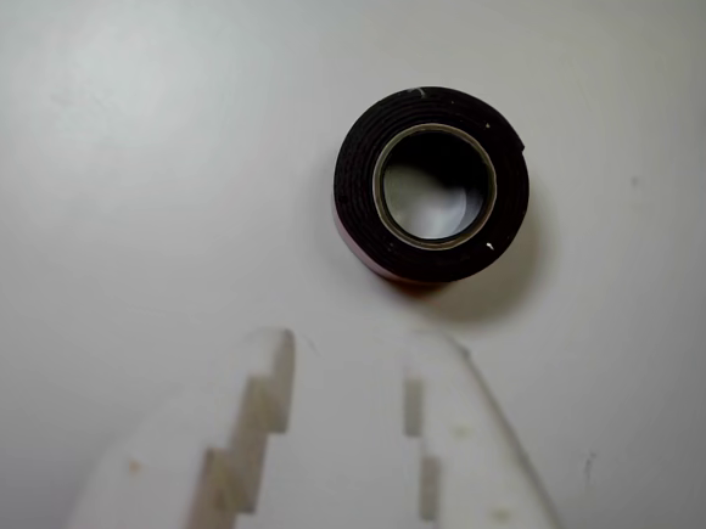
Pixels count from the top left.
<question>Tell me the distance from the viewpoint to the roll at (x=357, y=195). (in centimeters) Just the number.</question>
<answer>15.4</answer>
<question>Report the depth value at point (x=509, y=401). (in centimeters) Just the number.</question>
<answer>17.5</answer>
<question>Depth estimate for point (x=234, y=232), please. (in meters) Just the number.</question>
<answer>0.174</answer>
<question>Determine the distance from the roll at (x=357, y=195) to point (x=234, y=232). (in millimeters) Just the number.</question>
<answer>76</answer>
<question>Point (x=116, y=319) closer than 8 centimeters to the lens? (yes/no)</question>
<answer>No.</answer>
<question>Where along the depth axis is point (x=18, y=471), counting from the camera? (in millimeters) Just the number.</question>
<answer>161</answer>
